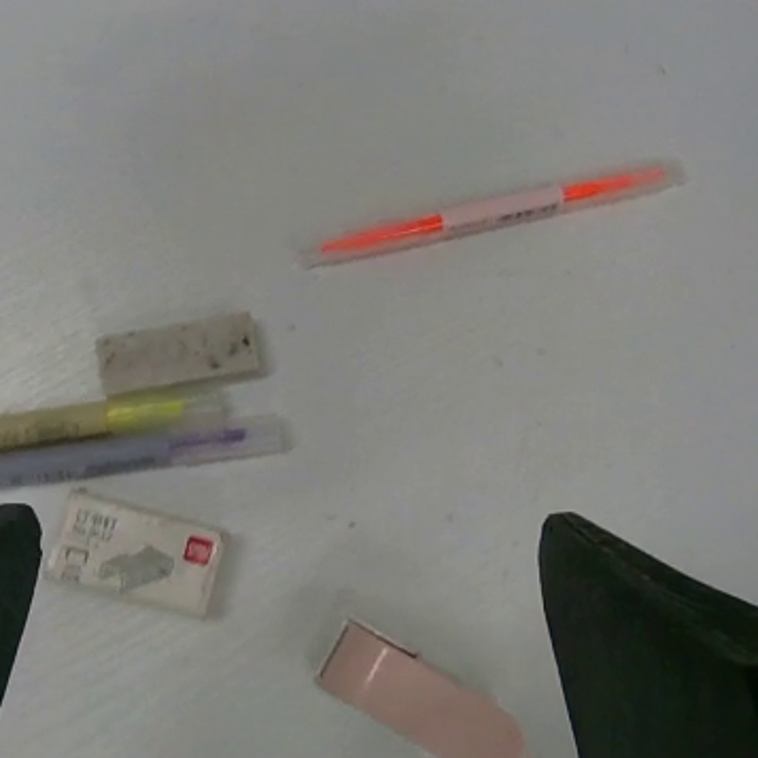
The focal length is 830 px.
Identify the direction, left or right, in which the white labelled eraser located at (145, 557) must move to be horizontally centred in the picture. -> Right.
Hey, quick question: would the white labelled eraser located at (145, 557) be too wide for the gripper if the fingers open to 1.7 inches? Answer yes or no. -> No.
